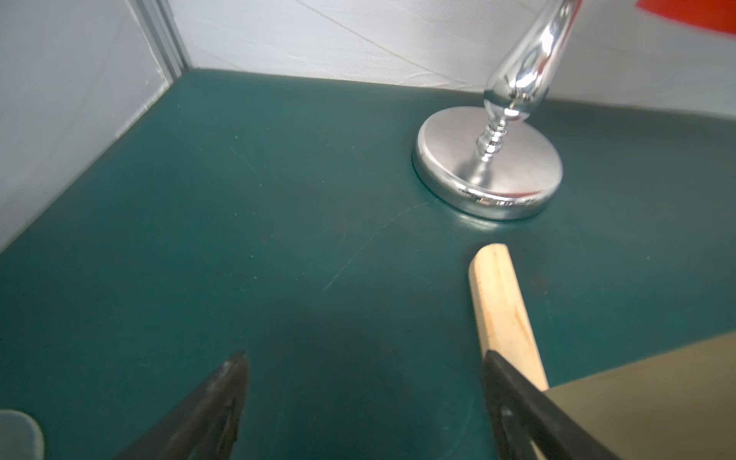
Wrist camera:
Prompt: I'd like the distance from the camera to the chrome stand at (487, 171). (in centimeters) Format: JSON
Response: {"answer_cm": 24.0}

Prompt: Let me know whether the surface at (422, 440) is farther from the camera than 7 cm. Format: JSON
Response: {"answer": true}

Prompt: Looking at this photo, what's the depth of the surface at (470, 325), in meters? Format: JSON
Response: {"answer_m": 0.177}

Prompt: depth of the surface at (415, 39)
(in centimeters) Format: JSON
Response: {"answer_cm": 35.0}

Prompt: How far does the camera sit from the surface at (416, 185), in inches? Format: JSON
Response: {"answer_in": 10.1}

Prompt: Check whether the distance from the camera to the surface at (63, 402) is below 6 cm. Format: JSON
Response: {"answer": false}

